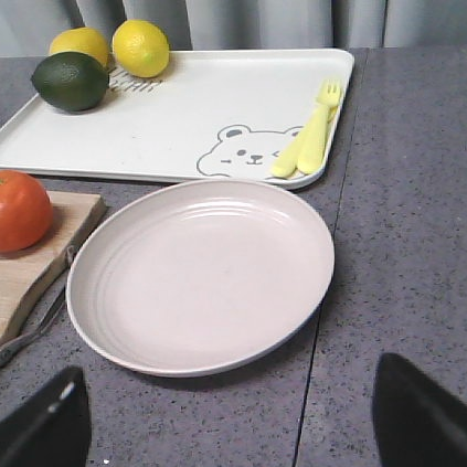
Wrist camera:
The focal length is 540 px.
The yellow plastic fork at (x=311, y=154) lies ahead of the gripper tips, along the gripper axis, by 404 millimetres.
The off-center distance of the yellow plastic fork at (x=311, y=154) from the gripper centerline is 73 millimetres right.
